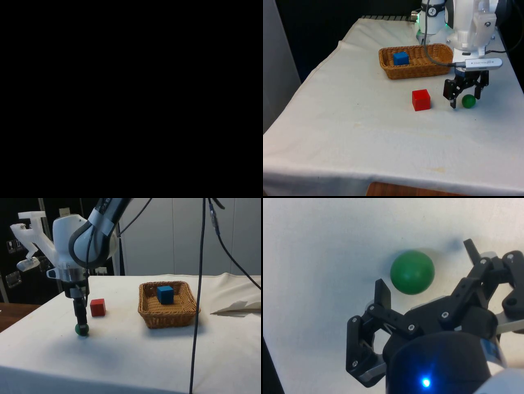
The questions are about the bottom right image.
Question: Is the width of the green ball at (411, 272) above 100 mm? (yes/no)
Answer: No

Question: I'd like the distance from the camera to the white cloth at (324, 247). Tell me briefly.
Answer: Estimated at 257 mm.

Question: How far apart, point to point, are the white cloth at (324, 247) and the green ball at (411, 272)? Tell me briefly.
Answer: Roughly 98 mm in a straight line.

